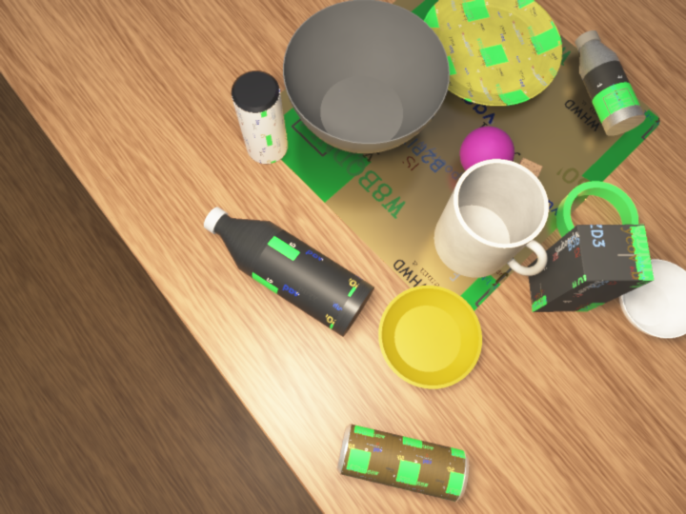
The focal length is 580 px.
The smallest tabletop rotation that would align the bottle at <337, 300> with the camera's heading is 62°.
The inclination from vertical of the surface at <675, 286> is 38°.
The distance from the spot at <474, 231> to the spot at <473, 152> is 98 mm.
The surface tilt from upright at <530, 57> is 90°.
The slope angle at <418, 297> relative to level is 46°.
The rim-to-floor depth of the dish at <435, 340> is 18 mm.
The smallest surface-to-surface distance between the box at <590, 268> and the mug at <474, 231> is 7 mm.
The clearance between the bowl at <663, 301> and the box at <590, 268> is 25 mm.
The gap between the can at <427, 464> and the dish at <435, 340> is 56 mm.
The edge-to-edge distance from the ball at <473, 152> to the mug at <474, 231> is 21 mm.
